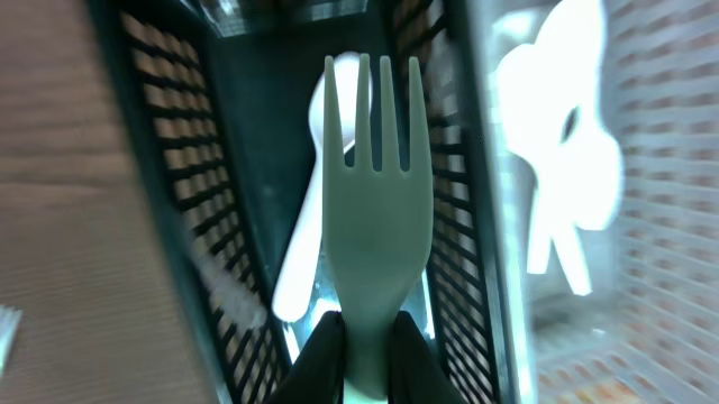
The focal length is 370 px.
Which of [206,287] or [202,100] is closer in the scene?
[206,287]

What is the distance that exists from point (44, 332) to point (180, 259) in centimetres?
16.4

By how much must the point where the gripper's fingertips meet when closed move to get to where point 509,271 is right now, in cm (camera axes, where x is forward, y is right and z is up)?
(5.4, 6.1, 0.6)

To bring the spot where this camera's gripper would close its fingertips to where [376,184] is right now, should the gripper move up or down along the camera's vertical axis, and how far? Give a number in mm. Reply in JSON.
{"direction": "up", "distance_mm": 38}

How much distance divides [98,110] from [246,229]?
105mm

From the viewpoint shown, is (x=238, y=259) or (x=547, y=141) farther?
(x=547, y=141)

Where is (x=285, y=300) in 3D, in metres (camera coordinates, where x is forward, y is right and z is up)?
(0.222, -0.047, -0.060)

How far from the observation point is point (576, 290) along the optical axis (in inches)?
9.90

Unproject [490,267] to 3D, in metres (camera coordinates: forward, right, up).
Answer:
(0.151, 0.053, -0.027)

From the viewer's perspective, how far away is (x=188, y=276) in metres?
0.139

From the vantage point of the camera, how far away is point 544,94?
0.216 m

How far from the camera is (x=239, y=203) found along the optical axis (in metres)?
0.206

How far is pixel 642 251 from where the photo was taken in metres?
0.231

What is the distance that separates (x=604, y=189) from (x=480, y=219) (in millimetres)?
136

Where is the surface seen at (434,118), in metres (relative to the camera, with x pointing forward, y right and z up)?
(0.167, 0.033, 0.039)

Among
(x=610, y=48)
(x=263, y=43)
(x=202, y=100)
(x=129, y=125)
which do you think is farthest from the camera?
(x=610, y=48)

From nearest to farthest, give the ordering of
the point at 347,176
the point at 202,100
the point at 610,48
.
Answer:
the point at 347,176
the point at 202,100
the point at 610,48

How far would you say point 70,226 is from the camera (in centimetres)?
21.1

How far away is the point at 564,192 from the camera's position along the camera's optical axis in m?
0.229

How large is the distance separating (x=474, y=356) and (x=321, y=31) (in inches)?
7.56

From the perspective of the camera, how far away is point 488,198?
5.64 inches

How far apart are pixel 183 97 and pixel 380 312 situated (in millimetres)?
130

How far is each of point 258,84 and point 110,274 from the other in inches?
5.75

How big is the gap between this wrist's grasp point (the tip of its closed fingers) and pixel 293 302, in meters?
0.137

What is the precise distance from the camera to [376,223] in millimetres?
88

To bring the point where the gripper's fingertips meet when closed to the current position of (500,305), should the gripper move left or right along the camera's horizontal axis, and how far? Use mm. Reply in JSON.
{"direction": "right", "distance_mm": 59}

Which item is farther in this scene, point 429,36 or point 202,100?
point 202,100
